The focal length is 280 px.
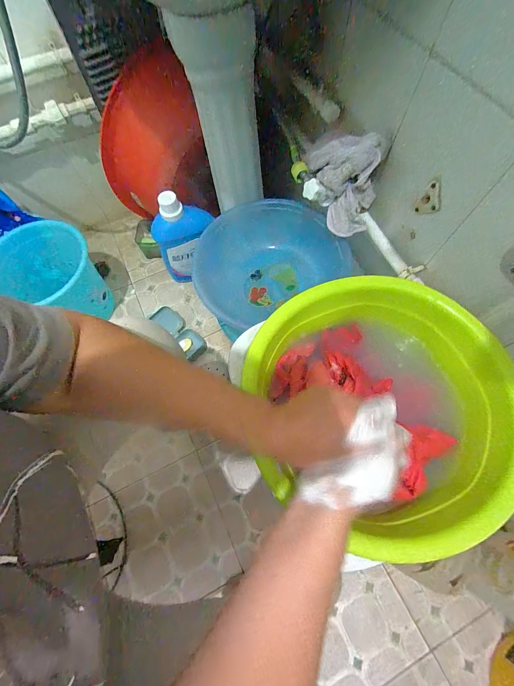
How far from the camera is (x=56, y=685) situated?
0.184m

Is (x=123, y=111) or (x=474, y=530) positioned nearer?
(x=474, y=530)

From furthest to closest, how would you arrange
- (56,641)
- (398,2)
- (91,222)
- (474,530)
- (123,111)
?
(91,222) > (123,111) > (398,2) > (474,530) > (56,641)

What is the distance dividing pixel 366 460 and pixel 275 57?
0.729m

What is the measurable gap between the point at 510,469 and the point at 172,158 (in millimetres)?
990

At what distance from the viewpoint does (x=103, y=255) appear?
3.187 feet

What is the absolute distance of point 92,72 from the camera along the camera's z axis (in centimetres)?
65.3

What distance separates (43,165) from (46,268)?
31.9cm

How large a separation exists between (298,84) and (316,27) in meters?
0.115

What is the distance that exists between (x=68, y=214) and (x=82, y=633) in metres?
1.142

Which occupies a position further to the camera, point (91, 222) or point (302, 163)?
point (91, 222)

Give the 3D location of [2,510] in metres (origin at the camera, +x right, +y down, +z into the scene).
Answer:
(-0.183, 0.120, 0.204)

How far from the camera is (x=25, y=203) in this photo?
934mm

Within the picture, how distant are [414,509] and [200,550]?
58.1 cm

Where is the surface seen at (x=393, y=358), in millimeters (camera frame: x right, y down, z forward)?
(212, 23, 440)

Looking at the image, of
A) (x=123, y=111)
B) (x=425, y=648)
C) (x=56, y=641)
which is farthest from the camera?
(x=123, y=111)

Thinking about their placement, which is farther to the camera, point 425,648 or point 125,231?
point 125,231

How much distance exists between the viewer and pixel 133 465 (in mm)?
770

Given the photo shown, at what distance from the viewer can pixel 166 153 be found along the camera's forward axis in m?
0.808

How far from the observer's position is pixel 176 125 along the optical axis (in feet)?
2.370

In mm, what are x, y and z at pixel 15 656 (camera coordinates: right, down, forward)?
(-151, 196, 178)

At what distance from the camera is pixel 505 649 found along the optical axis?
58.2 cm

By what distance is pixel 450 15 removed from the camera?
1.168 ft
